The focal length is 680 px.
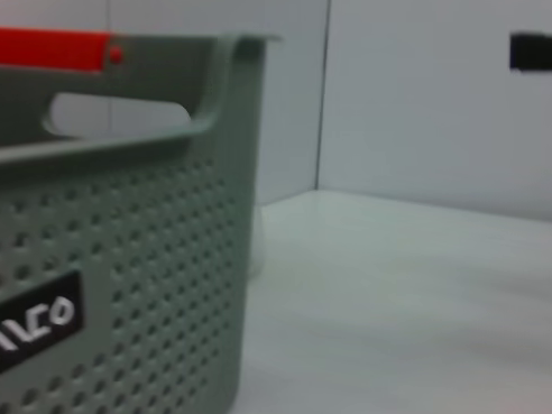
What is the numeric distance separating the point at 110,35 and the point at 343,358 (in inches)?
9.50

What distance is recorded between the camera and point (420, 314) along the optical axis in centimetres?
50.8

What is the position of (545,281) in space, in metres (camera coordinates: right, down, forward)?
(0.229, 0.063, 0.595)

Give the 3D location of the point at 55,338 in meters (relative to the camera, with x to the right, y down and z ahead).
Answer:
(-0.070, 0.042, 0.213)

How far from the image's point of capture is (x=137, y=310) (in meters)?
0.250

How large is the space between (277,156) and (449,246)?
0.244m

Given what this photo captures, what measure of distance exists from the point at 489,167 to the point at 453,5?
0.637 ft

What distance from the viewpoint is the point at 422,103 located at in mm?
848

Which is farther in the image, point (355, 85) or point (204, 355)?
point (355, 85)

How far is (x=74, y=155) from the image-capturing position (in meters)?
0.209

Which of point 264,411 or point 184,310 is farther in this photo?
point 264,411

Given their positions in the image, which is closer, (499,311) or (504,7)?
(499,311)

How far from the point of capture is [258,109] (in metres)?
0.317

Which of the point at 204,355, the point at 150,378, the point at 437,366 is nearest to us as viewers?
the point at 150,378

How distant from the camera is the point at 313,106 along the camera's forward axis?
0.886m

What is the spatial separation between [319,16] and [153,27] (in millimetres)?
308

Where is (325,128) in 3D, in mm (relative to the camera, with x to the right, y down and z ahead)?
(66, -104, 909)

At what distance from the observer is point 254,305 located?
50.9cm

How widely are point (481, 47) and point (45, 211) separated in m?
0.703

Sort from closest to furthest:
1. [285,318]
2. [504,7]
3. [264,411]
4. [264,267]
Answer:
[264,411] → [285,318] → [264,267] → [504,7]

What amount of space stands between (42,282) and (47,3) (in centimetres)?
36.6

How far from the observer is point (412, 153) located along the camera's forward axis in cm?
86.5

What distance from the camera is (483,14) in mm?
802
